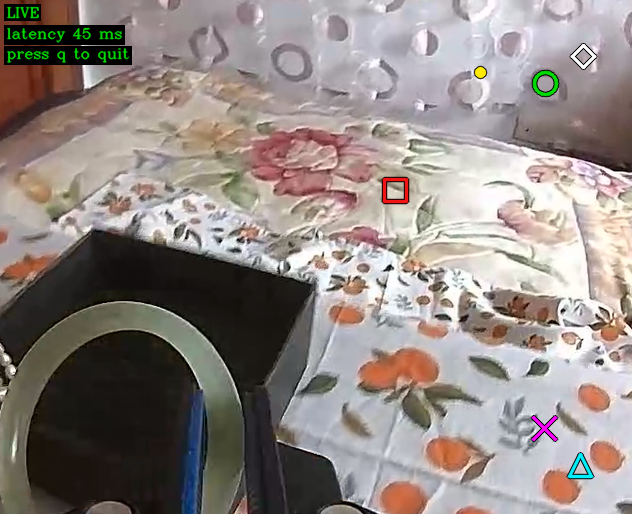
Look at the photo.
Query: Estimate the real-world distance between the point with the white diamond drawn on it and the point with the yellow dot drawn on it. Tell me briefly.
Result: Roughly 38.7 cm in a straight line.
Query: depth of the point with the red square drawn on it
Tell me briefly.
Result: Roughly 107.6 cm from the viewpoint.
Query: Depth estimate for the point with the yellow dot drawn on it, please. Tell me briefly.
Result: 193.2 cm, roughly.
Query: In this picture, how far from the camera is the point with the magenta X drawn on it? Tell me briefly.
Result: Around 28.1 cm.
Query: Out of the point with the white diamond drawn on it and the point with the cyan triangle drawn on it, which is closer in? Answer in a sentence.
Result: I'd say the point with the cyan triangle drawn on it.
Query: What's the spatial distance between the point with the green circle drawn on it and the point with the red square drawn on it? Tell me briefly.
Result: 115.3 cm or so.
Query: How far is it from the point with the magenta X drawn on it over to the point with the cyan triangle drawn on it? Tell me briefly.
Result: Straight line: 2.9 cm.
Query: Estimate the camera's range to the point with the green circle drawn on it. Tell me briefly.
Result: Approximately 187.8 cm.
